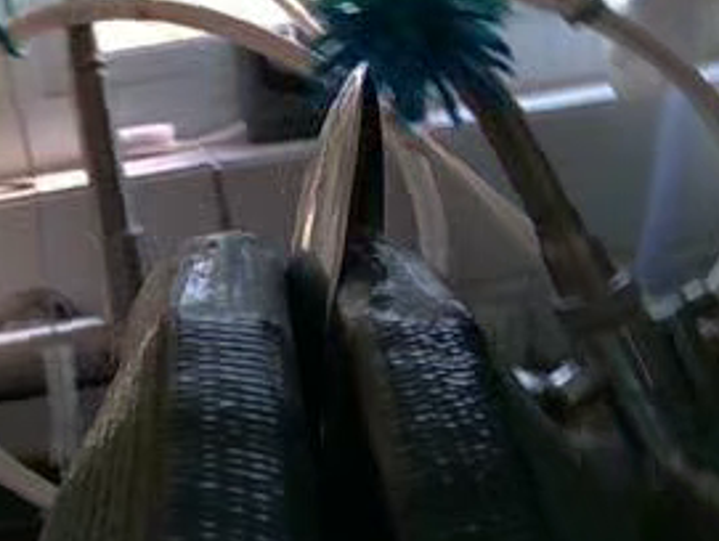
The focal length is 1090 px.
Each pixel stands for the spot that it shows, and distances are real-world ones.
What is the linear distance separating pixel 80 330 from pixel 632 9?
0.284 m

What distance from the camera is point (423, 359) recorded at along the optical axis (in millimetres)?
73

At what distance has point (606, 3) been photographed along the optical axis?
14.51 inches

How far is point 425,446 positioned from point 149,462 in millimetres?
17

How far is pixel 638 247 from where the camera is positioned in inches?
19.78

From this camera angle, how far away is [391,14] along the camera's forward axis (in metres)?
0.293

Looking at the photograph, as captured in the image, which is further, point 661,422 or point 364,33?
point 661,422

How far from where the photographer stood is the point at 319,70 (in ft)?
0.993

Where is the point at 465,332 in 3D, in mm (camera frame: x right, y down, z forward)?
(7, 4, 76)

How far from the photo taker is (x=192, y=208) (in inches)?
18.19

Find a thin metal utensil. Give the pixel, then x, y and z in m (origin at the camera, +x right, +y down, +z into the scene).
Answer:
(332, 152), at (-0.003, -0.011, 0.100)

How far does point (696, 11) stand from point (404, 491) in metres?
0.440

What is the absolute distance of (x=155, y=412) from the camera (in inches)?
2.62

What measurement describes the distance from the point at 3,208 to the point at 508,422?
1.418 ft

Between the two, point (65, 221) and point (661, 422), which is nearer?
point (661, 422)

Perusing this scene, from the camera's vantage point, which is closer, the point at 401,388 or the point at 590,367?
the point at 401,388

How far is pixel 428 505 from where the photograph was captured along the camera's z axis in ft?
0.208

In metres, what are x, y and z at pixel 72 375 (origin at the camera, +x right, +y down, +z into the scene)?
(-0.114, 0.041, 0.411)
